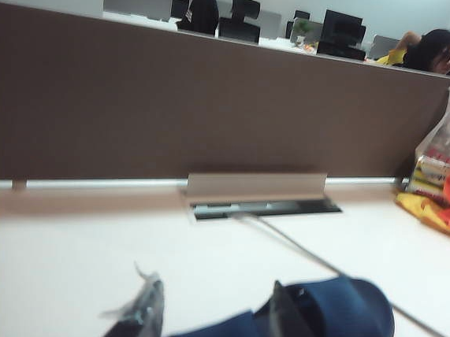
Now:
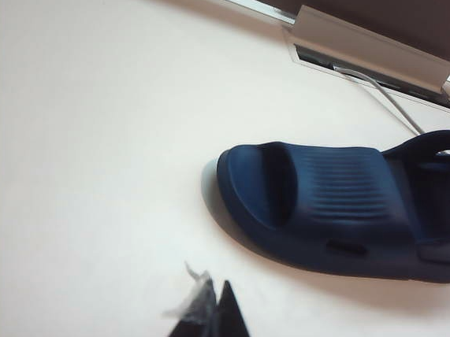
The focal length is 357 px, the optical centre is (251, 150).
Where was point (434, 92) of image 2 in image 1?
[318, 200]
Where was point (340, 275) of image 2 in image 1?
out of view
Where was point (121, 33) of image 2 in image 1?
[34, 268]
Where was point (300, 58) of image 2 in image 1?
[197, 219]
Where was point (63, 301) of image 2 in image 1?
out of view
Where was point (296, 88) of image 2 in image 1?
[196, 254]
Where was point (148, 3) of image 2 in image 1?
[55, 223]
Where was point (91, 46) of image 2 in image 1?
[9, 295]
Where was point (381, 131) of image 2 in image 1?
[274, 266]
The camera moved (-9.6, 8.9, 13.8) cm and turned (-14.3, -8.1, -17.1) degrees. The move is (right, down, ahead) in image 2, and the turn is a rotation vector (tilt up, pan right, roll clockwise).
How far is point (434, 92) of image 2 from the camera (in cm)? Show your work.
Match in image 1: (318, 200)
Lens distortion: small
With the camera's turn undone = (318, 200) rotated by (14.3, 8.1, 17.1) degrees = (365, 137)
Shift in x = 365 − 434 = -69 px
Pixels from centre = 365 − 251 = 114 px
Depth = (focal length × move right − pixels from centre × move ahead) / shift = (357 × (-9.6) − 114 × 13.8) / (-69) = (-3427.2 − 1573.2) / (-69) = -5000.4 / (-69) = 72.5 cm
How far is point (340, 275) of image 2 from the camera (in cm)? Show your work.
Match in image 1: out of view, so can't triangulate
Depth ≈ 30.3 cm
